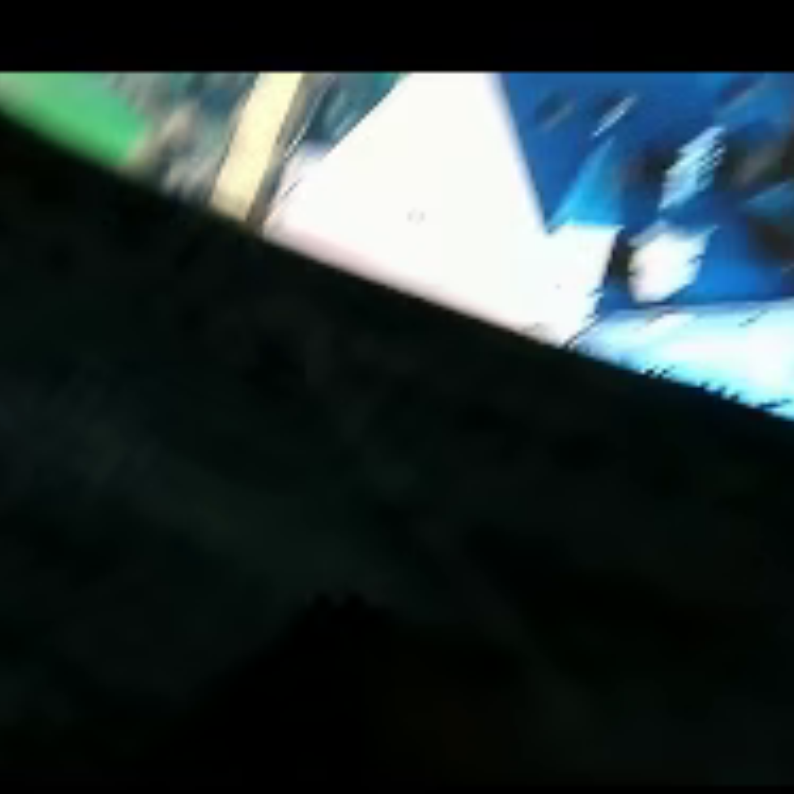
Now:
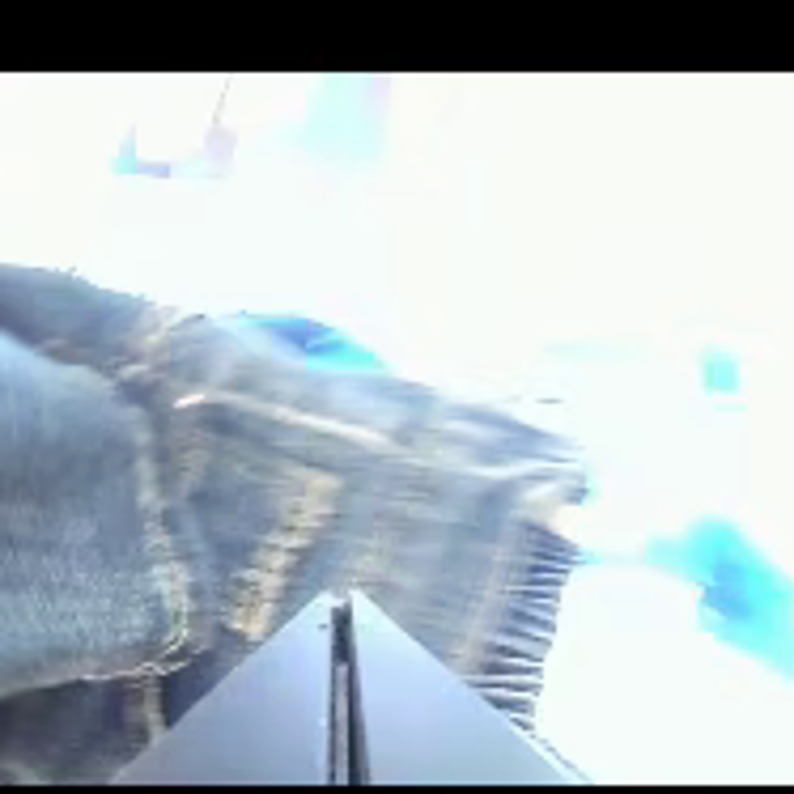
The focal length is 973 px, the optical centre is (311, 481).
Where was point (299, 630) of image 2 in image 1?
on the gripper
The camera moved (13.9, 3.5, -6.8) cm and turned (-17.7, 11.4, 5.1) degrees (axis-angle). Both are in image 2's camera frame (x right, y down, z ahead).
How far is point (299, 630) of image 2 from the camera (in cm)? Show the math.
In image 1: it moves with the camera, so can't triangulate
Depth ≈ 14.4 cm
